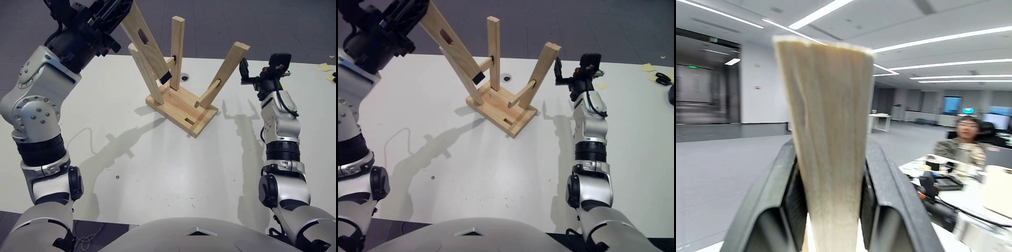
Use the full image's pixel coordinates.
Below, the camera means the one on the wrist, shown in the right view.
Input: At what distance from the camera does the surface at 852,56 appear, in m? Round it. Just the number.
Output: 0.05
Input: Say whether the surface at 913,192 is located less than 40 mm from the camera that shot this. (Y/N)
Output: N
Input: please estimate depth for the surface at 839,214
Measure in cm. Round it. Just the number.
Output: 7
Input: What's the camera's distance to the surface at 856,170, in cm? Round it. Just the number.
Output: 6
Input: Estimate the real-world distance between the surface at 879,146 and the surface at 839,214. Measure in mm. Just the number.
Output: 35
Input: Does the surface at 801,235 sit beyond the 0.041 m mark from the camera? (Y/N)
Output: Y
